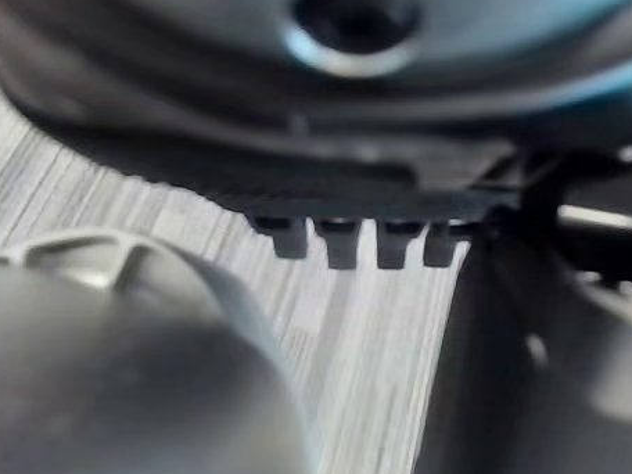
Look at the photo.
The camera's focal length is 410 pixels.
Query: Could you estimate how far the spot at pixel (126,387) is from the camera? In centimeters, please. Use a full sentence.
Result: The distance between the camera and the spot at pixel (126,387) comes out to 13.8 centimeters.
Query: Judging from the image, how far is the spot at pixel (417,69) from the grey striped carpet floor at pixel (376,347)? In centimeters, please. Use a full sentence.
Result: The direct distance between the spot at pixel (417,69) and the grey striped carpet floor at pixel (376,347) works out to 61.9 centimeters.
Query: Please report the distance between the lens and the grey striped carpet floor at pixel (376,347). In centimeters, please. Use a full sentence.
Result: From where the picture was taken, the grey striped carpet floor at pixel (376,347) is about 62.4 centimeters away.
